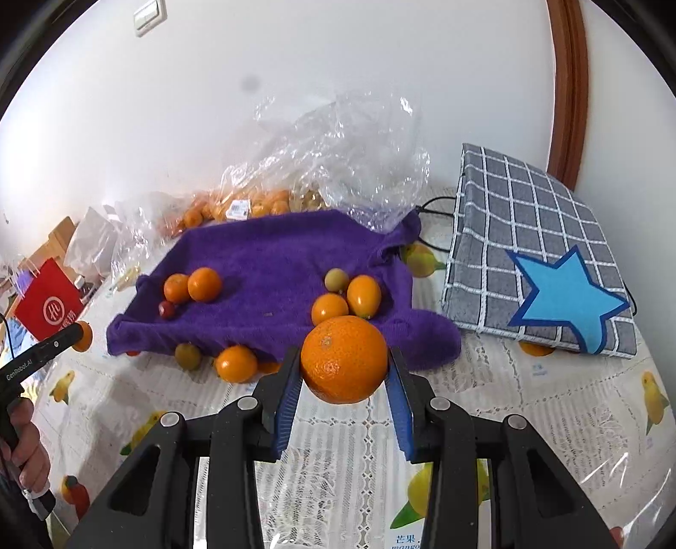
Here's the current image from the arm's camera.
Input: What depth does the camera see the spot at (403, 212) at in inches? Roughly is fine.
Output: approximately 11 inches
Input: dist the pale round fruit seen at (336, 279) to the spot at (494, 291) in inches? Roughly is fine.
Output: approximately 6 inches
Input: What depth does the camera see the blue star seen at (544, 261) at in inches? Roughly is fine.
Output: approximately 9 inches
